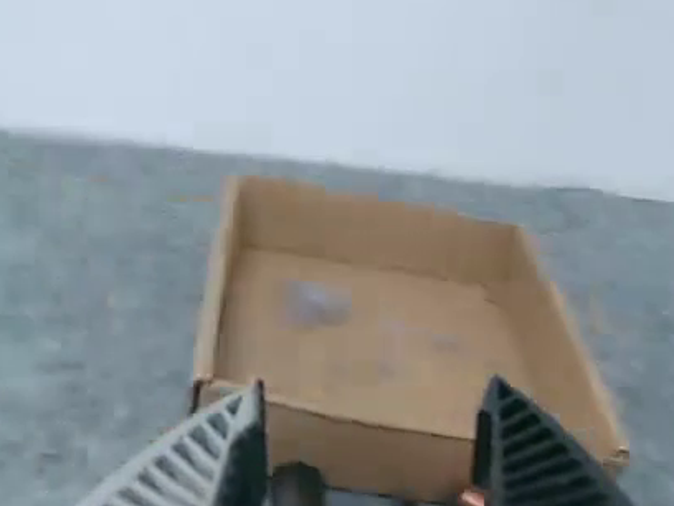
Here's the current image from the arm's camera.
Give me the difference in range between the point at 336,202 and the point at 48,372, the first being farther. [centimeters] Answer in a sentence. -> Depth-wise, the point at 336,202 exceeds the point at 48,372 by 7.9 centimeters.
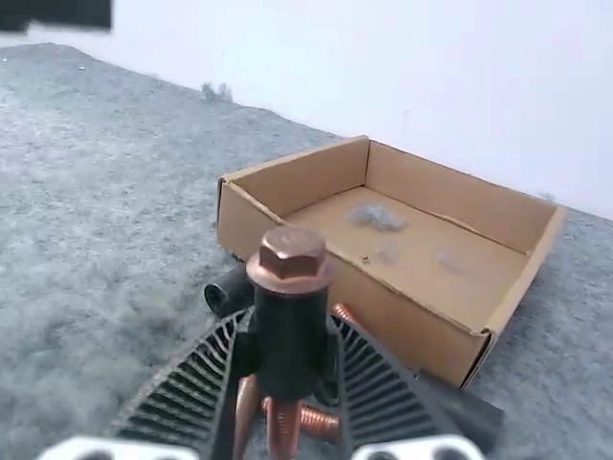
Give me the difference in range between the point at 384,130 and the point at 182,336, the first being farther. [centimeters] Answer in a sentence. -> Depth-wise, the point at 384,130 exceeds the point at 182,336 by 21.4 centimeters.
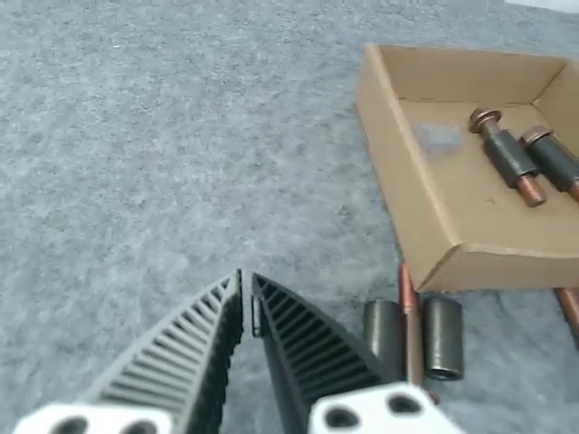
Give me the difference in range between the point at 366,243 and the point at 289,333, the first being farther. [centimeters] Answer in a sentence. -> Depth-wise, the point at 366,243 exceeds the point at 289,333 by 10.4 centimeters.
